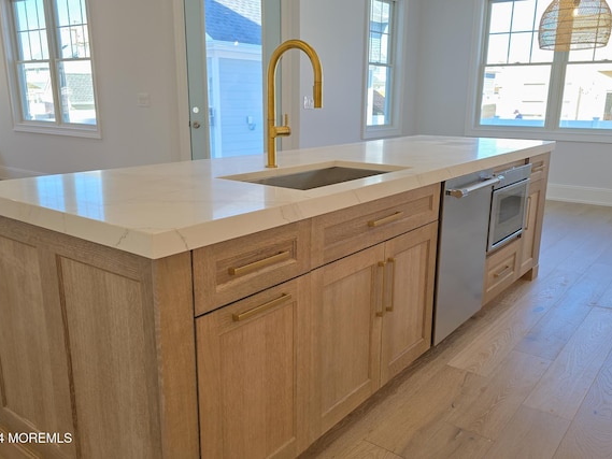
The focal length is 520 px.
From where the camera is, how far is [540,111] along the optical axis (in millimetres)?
6064

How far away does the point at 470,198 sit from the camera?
231 cm

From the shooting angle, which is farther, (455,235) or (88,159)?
(88,159)

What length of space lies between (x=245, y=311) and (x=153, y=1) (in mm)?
4150

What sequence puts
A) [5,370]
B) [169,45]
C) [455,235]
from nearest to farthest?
[5,370], [455,235], [169,45]

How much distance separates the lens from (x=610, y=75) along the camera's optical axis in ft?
18.3

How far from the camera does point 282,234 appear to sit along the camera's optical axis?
4.43 feet

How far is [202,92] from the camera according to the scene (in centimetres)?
461

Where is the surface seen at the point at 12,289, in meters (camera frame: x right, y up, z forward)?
(-0.84, -0.17, 1.49)

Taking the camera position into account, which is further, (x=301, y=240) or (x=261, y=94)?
(x=261, y=94)

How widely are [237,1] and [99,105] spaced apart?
1.87m

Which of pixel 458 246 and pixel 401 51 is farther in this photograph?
pixel 401 51

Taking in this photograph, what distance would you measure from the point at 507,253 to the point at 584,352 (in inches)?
26.2

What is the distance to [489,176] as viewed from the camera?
2.47 metres

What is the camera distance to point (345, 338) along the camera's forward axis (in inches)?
66.8

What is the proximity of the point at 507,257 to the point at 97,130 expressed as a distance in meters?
4.44

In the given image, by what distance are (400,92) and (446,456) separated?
5.55 m

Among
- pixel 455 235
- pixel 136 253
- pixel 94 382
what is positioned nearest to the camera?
pixel 136 253

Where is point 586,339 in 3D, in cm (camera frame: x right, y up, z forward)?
(139, -54, 255)

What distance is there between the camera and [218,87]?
16.1 ft

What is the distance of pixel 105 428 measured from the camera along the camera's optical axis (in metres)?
1.30

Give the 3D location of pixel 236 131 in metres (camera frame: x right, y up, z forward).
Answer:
(-0.70, 0.97, 5.15)

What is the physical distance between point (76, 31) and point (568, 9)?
4.83 metres
